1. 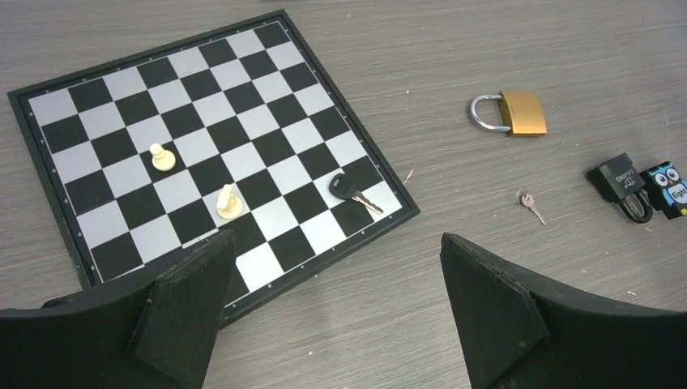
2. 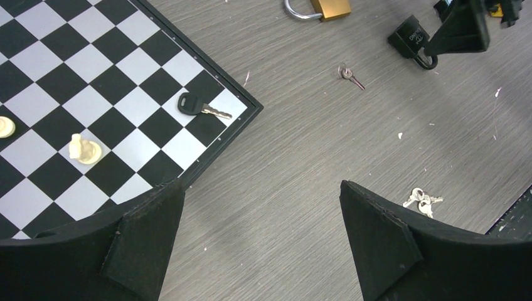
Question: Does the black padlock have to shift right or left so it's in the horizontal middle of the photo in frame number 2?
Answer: left

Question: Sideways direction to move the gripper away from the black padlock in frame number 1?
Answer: left

